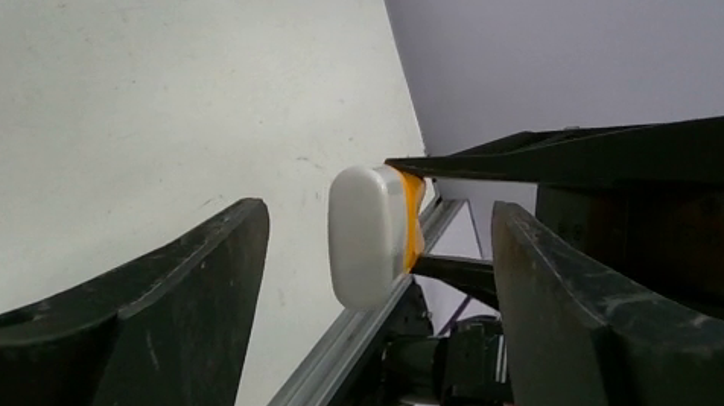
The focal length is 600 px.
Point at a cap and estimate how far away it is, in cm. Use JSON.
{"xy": [364, 237], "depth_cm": 18.0}
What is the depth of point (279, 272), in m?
0.463
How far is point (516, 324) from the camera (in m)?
0.107
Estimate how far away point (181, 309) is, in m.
0.091
